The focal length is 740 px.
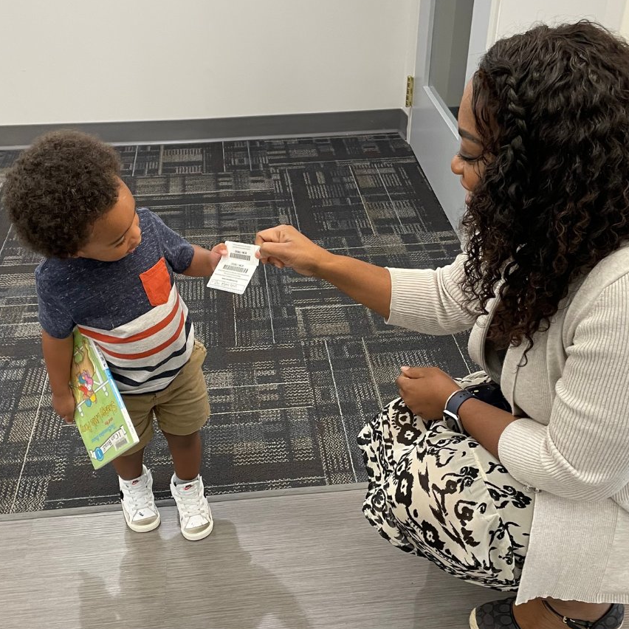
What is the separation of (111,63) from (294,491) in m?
2.13

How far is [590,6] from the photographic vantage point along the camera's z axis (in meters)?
1.98

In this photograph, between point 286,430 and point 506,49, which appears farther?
point 286,430

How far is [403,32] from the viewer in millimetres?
3059

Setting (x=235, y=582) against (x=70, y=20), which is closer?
(x=235, y=582)

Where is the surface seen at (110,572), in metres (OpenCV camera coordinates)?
(-0.41, 0.52, 1.44)

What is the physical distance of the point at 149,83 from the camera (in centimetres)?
308

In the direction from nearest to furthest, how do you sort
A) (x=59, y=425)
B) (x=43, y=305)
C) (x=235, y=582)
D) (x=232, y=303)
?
(x=43, y=305) → (x=235, y=582) → (x=59, y=425) → (x=232, y=303)

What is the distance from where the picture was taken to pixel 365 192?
2842 millimetres

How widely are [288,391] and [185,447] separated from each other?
0.48 meters

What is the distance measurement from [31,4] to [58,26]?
0.12 m

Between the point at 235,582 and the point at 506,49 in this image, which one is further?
the point at 235,582

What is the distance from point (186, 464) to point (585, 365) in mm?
856

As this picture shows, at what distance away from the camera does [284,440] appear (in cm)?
176

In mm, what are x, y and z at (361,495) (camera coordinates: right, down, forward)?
(103, 396, 1604)

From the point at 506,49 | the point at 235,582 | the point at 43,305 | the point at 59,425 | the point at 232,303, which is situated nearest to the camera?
the point at 506,49

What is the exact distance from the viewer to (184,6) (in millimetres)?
2924

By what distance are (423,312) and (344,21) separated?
6.67ft

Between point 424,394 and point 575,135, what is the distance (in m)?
0.52

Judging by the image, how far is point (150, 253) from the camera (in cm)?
123

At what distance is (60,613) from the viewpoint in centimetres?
137

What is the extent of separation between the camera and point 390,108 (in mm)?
3238

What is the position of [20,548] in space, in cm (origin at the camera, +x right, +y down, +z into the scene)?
(-61, 48, 149)
